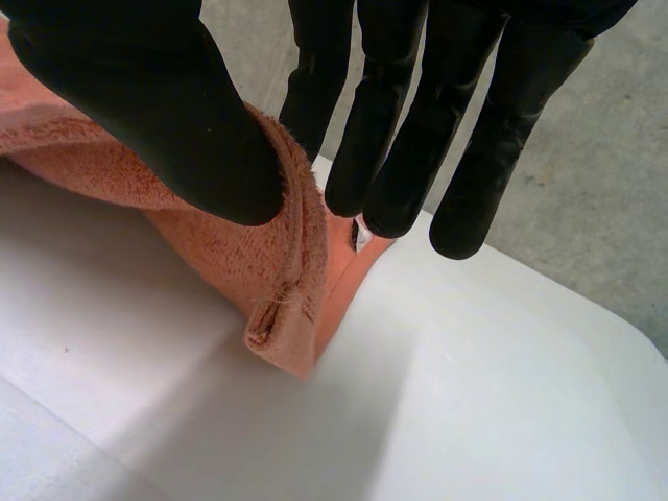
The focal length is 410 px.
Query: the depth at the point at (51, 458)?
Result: The depth is 132 millimetres.
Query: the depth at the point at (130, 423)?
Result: The depth is 153 millimetres.
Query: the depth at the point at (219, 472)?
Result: The depth is 151 millimetres.
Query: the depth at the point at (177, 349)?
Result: The depth is 192 millimetres.
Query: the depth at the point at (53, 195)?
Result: The depth is 252 millimetres.
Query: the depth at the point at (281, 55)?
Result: The depth is 630 millimetres.
